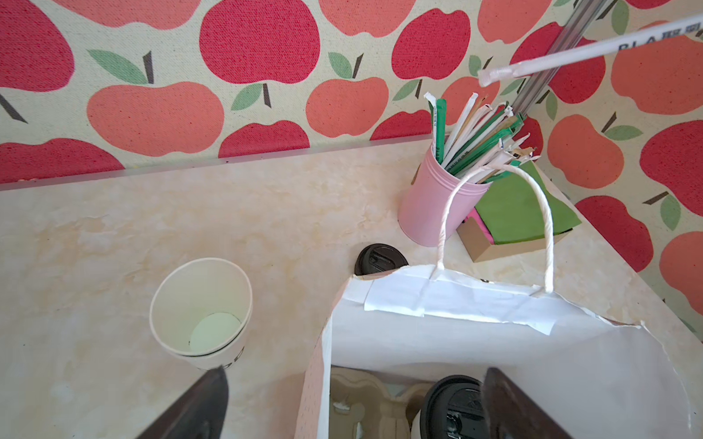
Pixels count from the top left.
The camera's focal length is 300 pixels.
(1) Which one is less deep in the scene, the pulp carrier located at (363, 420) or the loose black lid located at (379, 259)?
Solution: The pulp carrier
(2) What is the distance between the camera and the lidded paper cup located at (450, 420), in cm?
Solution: 26.6 cm
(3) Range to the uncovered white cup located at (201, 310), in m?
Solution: 0.362 m
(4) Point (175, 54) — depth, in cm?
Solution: 40.6 cm
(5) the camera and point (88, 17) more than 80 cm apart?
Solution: No
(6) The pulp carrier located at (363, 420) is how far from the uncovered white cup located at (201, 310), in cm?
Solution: 22.3 cm
